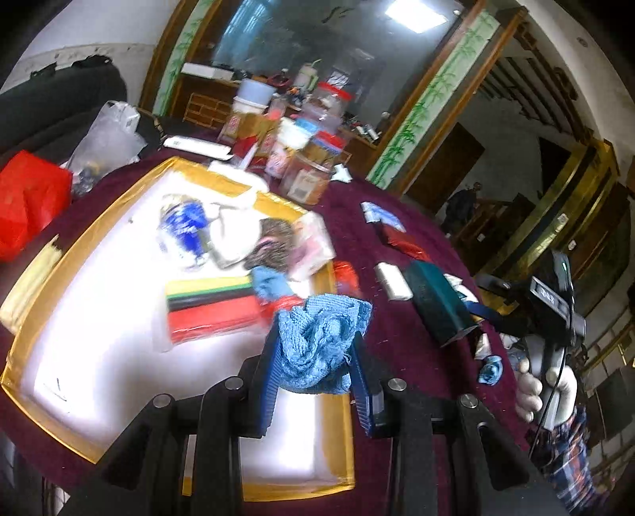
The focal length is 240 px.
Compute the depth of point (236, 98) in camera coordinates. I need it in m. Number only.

0.367

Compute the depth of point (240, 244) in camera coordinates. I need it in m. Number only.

0.215

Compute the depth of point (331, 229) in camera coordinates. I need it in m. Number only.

0.420

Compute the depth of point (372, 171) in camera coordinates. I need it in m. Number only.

1.427

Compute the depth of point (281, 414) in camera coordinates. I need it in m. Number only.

0.165

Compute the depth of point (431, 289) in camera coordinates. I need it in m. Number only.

0.355

